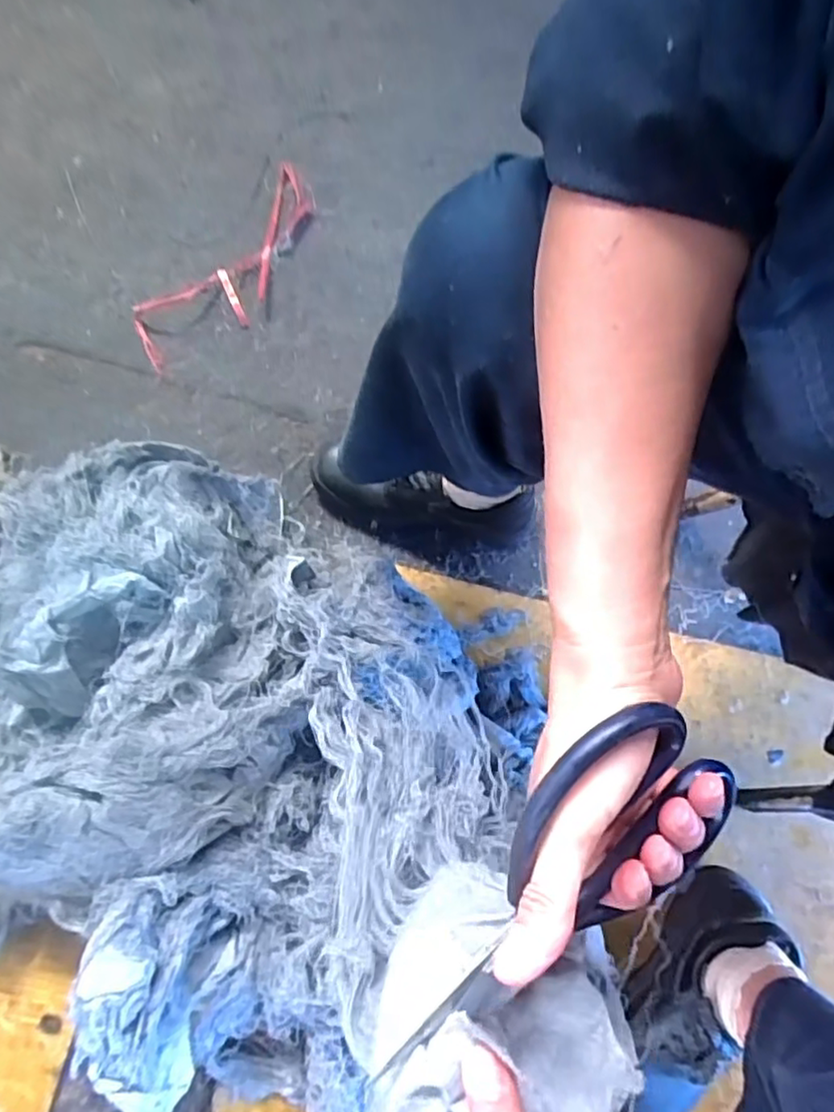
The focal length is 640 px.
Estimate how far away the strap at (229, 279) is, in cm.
84.6
